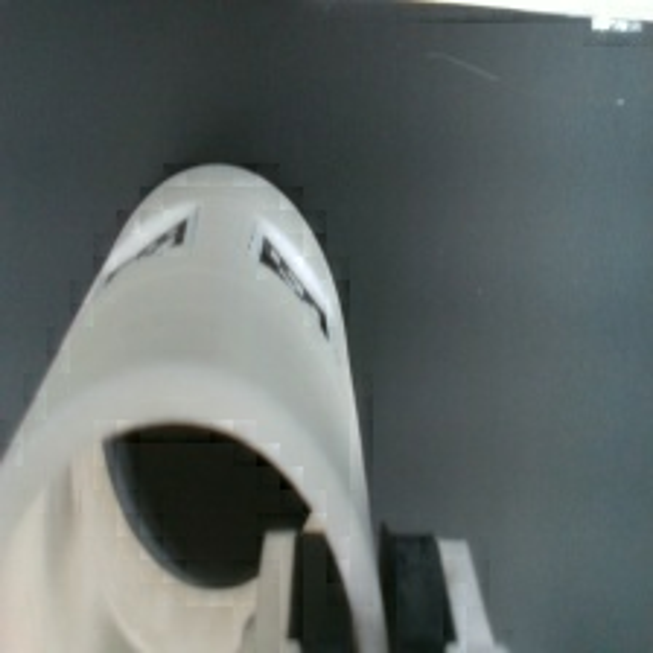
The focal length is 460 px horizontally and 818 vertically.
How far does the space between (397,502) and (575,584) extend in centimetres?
7.6

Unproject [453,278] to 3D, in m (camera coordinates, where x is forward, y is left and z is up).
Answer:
(0.169, -0.045, 0.009)

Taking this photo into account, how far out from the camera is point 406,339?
0.558 ft

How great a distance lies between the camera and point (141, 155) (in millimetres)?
156

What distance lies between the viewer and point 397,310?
0.169 m

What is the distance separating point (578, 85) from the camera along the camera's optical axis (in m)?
0.167

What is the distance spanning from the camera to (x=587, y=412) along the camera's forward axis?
17.9cm

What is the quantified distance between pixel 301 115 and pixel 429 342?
0.216 ft

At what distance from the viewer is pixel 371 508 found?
6.88 inches

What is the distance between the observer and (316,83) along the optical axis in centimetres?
15.9

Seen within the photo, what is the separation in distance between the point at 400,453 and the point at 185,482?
0.079m

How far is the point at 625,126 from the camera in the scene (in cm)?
17.0

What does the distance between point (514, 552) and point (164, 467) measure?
0.134 m

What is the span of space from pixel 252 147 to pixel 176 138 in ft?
0.083

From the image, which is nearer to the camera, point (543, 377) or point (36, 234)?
point (36, 234)

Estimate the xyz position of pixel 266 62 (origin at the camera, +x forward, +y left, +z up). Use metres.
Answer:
(0.157, 0.022, 0.050)

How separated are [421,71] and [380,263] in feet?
0.132

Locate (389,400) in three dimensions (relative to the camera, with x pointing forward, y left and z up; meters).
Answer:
(0.172, -0.022, -0.017)

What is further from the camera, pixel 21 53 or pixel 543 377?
pixel 543 377

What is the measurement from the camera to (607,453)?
181 mm
